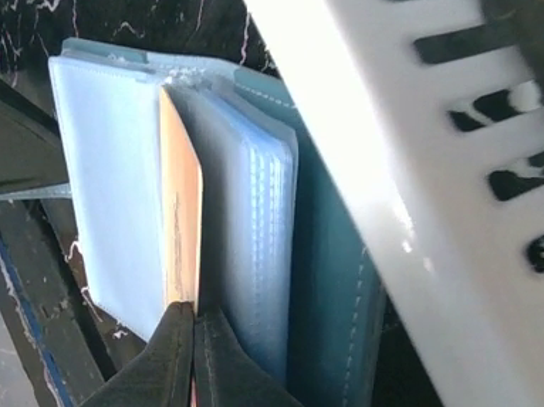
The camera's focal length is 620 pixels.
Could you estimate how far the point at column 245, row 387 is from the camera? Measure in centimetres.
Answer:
9.0 centimetres
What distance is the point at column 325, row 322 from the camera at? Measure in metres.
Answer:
0.138 metres
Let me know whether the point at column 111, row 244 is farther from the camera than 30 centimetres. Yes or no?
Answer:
no
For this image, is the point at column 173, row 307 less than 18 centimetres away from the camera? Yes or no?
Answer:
yes
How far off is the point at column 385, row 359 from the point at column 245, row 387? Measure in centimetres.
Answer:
5.7 centimetres
